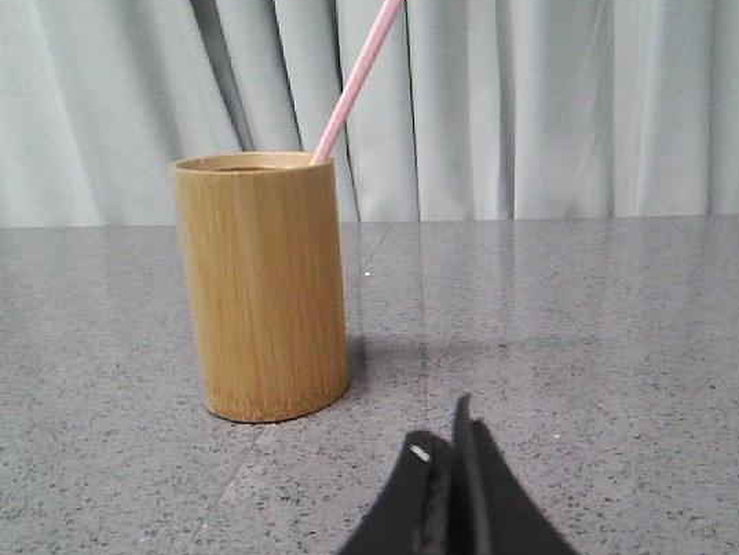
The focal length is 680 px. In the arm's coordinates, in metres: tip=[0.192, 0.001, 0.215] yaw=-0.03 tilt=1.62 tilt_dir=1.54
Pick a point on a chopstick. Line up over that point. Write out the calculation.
Chopstick: pixel (361, 72)
Where the gripper would land: below the picture
Offset right in the picture ~ -0.038 m
Offset up in the picture ~ 0.252 m
Picture right, in the arm's axes = (cos(yaw), sin(yaw)) = (cos(-0.03), sin(-0.03)) = (1.000, -0.030)
Picture up, in the arm's axes = (-sin(yaw), cos(yaw)) = (0.030, 1.000)
Move = offset right * picture right + offset up * picture up = -0.038 * (1.000, -0.030) + 0.252 * (0.030, 1.000) = (-0.030, 0.253) m
New position = tip + move = (0.192, 0.001) + (-0.030, 0.253) = (0.162, 0.254) m
Length of the move = sqrt((-0.030)**2 + 0.253**2) = 0.255 m
Lined up already (within 0.02 m)? 0.255 >= 0.02, so no
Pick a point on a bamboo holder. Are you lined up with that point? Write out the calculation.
Bamboo holder: pixel (264, 287)
Where the gripper would land: below the picture
Offset right in the picture ~ -0.091 m
Offset up in the picture ~ 0.213 m
Picture right, in the arm's axes = (cos(yaw), sin(yaw)) = (cos(-0.03), sin(-0.03)) = (1.000, -0.030)
Picture up, in the arm's axes = (-sin(yaw), cos(yaw)) = (0.030, 1.000)
Move = offset right * picture right + offset up * picture up = -0.091 * (1.000, -0.030) + 0.213 * (0.030, 1.000) = (-0.085, 0.216) m
New position = tip + move = (0.192, 0.001) + (-0.085, 0.216) = (0.107, 0.217) m
Length of the move = sqrt((-0.085)**2 + 0.216**2) = 0.232 m
Lined up (within 0.02 m)? 0.232 >= 0.02, so no
